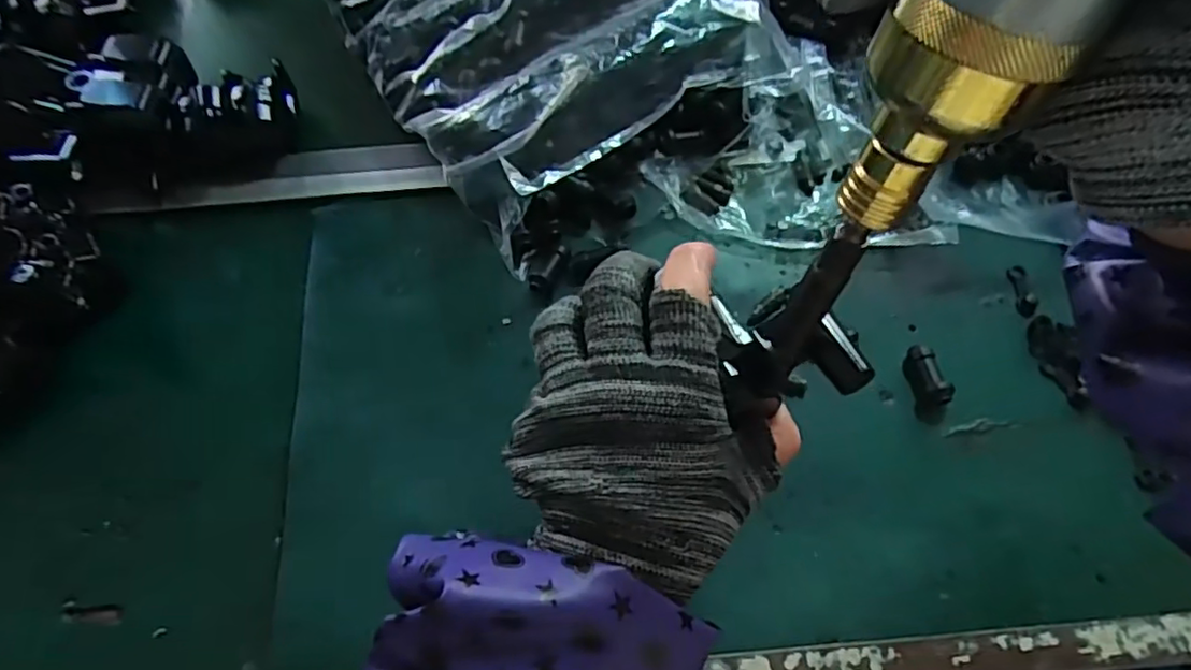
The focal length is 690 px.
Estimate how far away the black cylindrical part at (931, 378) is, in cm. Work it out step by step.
Edge pixels: (909, 347), (944, 405)
Physical size ≈ 3.5 cm
Size in pixels = √((944 − 909)² + (405 − 347)²) = 68 px
Depth = focal length × physical size ÷ size in pixels = 690 × 3.5 ÷ 68 = 35.5 cm
